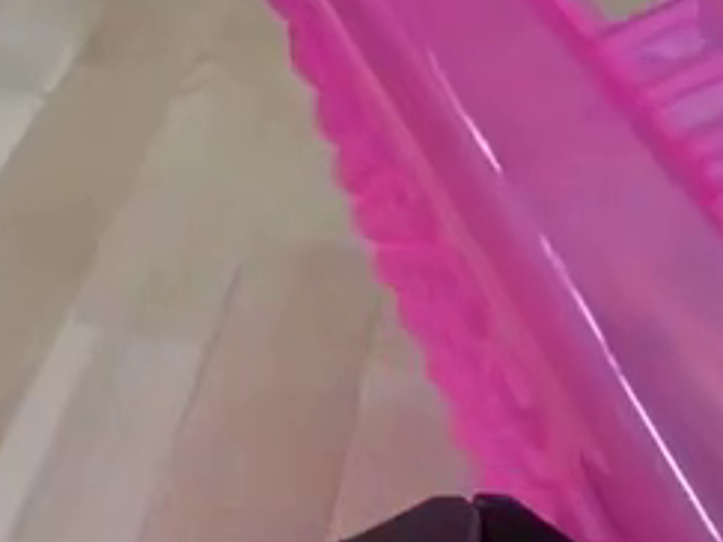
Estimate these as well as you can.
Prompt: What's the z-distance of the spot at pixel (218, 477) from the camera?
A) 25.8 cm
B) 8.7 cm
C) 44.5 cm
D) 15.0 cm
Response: A)

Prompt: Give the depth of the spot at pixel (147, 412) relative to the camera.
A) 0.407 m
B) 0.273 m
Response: B)

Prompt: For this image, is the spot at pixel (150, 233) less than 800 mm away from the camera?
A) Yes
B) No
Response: A)

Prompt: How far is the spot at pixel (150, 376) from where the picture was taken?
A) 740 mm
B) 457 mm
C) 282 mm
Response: C)

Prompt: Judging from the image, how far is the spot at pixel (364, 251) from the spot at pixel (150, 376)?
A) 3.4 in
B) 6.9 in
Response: A)

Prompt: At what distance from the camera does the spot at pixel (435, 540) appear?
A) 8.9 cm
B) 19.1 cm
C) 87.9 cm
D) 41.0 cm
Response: A)

